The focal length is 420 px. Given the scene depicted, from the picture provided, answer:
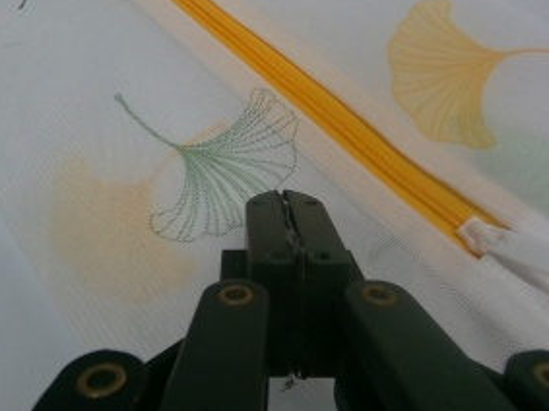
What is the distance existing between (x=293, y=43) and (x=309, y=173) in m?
0.048

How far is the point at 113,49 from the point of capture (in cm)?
14.3

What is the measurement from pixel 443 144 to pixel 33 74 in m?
0.136

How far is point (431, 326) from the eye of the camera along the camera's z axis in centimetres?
6.2

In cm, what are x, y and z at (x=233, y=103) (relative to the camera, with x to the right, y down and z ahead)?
(-1.3, -3.2, 13.1)

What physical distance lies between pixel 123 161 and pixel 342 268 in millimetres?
81

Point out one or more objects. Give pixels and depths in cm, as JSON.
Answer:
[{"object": "orange zipper", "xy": [340, 117], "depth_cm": 12.6}]

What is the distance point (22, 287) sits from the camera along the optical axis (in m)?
0.114

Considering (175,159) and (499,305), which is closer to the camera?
(499,305)

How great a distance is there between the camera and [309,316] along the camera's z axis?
7.5 cm

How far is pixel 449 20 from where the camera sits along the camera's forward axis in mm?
139

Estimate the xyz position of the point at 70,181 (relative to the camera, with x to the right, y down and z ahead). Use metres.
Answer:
(-0.062, -0.007, 0.125)

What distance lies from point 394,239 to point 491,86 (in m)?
0.057

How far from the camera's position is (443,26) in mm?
138

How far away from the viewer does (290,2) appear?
0.146m

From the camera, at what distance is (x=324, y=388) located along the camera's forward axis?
0.277 ft

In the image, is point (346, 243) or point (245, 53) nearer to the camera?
point (346, 243)

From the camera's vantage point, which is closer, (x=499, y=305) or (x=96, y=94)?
(x=499, y=305)
